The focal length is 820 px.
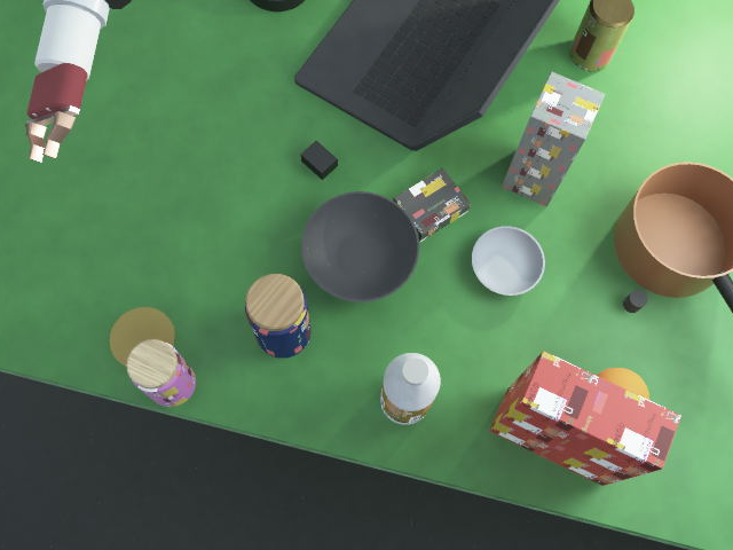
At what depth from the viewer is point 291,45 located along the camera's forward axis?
1.293 metres

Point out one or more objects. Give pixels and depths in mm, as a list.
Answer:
- bottle [409,387]: 962 mm
- jar [278,315]: 995 mm
- cylinder [635,301]: 1136 mm
- box [552,138]: 1044 mm

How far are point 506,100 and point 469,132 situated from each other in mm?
83

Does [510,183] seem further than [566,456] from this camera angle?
Yes

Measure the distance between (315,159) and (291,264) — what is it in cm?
15.8

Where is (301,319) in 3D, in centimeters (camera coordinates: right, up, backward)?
(-7.9, -5.4, -101.4)

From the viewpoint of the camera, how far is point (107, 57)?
4.193 ft

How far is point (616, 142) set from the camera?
1249 millimetres

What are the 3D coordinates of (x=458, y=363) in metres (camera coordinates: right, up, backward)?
(0.127, -0.122, -1.133)

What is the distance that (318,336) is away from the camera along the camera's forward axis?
1.142 metres

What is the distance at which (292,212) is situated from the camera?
1.201m

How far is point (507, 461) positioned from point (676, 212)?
1.474 feet

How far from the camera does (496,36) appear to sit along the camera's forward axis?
4.088 feet

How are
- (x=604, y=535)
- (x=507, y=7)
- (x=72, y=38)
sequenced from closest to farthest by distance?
(x=72, y=38)
(x=507, y=7)
(x=604, y=535)

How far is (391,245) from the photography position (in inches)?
46.42

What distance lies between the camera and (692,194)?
120.3 centimetres

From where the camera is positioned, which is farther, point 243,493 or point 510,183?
point 243,493

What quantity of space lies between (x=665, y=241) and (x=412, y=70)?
0.458 m
